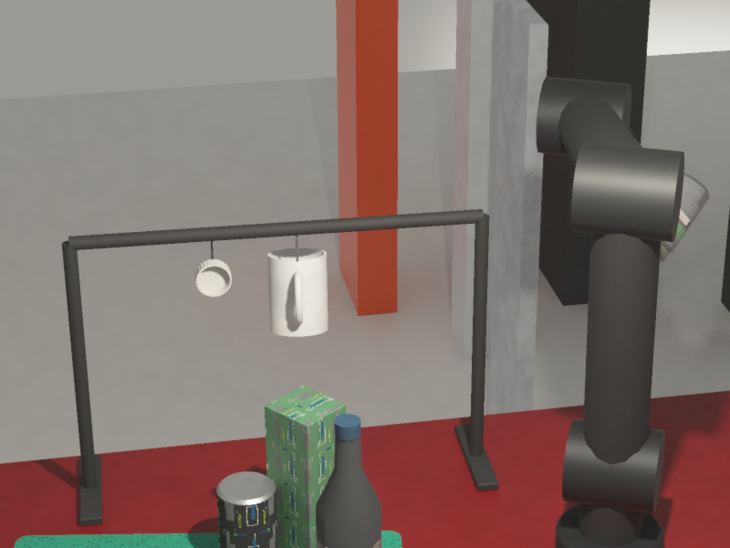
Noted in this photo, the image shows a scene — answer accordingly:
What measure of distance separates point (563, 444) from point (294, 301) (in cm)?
47.1

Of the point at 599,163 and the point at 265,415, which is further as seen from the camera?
the point at 265,415

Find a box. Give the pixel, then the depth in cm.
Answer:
(299, 459), 216.6 cm

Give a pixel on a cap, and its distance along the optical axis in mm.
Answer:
(213,278), 2270 mm

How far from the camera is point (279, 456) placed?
2.191 metres

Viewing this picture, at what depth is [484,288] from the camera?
7.640 feet

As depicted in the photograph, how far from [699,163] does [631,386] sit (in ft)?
12.565

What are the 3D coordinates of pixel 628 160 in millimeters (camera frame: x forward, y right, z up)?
(1960, 294, 127)

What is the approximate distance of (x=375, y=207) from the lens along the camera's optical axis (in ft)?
15.405

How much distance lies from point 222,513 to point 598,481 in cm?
46.8

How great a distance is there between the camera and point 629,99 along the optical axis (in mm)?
2372

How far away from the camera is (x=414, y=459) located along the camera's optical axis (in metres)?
2.457

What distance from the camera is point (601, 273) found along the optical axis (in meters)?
2.023

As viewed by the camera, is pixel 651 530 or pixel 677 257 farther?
pixel 677 257

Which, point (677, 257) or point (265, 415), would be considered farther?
point (677, 257)

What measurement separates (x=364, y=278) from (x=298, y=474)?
2616 mm

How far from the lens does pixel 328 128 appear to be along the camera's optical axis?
6.117 m

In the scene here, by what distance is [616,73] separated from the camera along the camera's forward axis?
4.600 meters

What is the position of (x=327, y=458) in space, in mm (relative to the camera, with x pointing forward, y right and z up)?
(2183, -47, -229)
